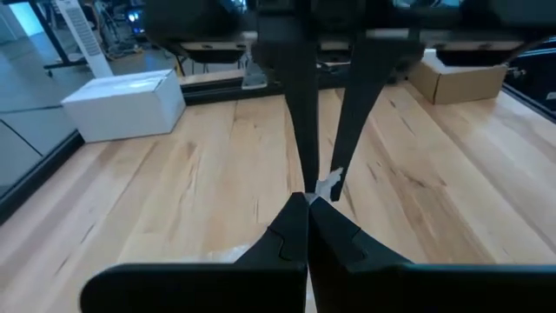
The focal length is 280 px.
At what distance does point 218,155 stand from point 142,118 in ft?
0.52

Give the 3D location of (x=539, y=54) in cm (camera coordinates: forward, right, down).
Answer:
(51.2, 47.5, -19.2)

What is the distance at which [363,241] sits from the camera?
68mm

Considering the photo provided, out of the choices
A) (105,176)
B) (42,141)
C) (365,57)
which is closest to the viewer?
(365,57)

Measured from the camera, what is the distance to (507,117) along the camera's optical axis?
39.7 centimetres

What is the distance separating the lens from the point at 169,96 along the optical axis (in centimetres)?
49.0

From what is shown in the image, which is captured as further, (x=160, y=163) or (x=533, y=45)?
(x=160, y=163)

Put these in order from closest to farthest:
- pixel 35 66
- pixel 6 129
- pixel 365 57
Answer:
1. pixel 365 57
2. pixel 6 129
3. pixel 35 66

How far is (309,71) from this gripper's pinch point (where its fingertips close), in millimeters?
62

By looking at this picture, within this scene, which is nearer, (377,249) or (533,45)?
(377,249)

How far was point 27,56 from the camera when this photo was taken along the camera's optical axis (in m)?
4.17

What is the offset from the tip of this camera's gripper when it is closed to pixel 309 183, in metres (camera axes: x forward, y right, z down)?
(0.032, 0.005, -0.007)

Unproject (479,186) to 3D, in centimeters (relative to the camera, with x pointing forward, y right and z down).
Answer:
(30.2, 21.6, 3.0)

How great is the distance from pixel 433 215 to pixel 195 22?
273mm

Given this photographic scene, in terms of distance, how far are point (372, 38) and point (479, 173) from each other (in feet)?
0.93

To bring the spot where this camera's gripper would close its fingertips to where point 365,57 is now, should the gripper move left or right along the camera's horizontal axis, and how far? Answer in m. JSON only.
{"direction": "right", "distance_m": 0.026}

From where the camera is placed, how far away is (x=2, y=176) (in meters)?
1.80

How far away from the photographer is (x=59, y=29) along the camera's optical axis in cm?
322.1

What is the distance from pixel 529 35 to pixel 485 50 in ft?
0.09

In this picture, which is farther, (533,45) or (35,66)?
(35,66)

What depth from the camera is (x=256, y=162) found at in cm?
38.8

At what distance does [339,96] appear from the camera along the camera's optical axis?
0.51 meters

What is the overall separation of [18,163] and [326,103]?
2.35 m

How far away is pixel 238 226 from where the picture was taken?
300 millimetres

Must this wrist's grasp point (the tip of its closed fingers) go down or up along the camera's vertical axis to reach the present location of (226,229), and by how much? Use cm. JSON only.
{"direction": "down", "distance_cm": 5.6}

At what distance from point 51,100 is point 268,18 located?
3.57 metres

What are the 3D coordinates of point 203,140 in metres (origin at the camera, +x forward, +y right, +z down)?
(0.452, -0.123, -0.030)
